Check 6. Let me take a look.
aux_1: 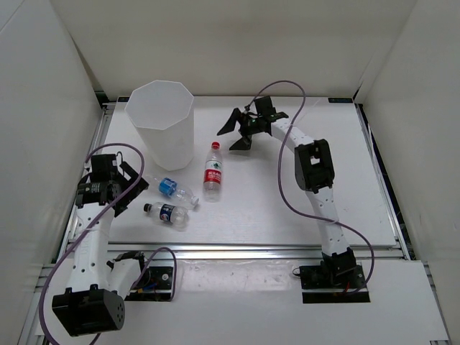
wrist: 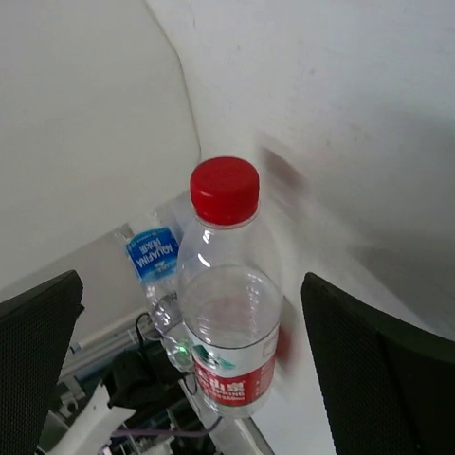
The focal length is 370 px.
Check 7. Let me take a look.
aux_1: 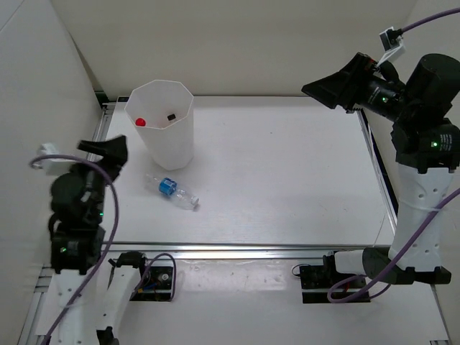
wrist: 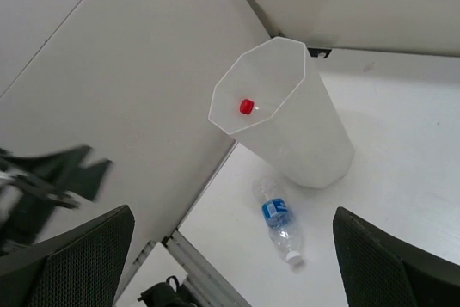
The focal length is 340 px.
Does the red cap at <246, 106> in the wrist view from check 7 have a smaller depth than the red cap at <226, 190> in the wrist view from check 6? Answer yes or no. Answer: No.
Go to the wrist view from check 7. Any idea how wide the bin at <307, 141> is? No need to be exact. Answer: 7 inches.
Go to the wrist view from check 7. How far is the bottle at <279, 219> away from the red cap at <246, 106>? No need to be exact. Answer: 10 inches.
